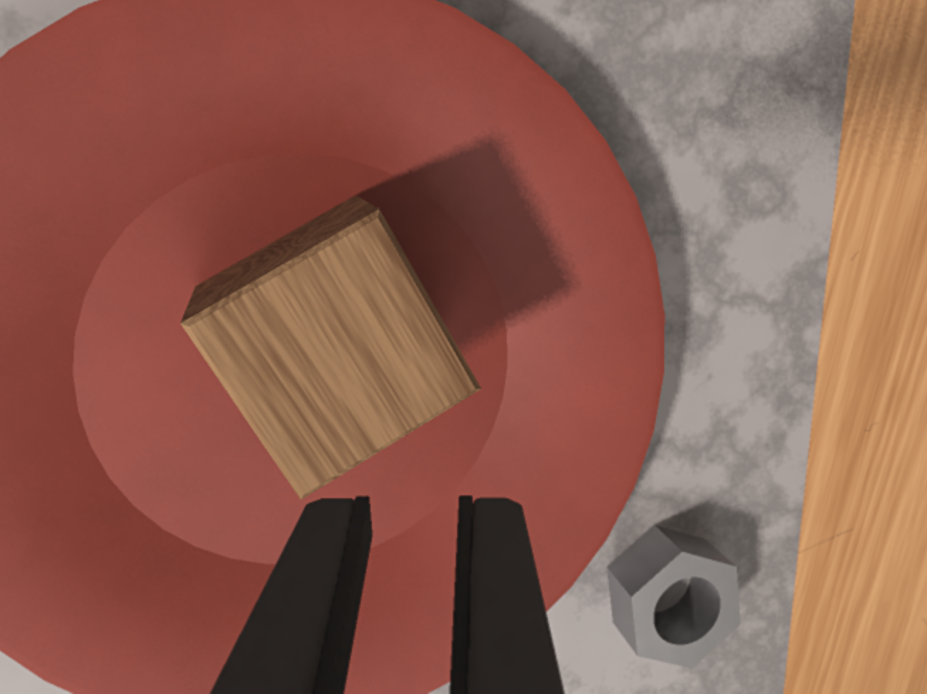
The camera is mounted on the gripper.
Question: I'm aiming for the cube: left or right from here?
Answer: left

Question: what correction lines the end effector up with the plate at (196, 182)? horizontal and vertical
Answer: left: 7.0 cm and up: 0.5 cm

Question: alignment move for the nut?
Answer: right: 8.0 cm and down: 15.2 cm

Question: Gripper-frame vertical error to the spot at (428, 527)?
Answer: down: 10.4 cm

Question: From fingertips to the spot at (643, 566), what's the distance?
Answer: approximately 18.7 cm

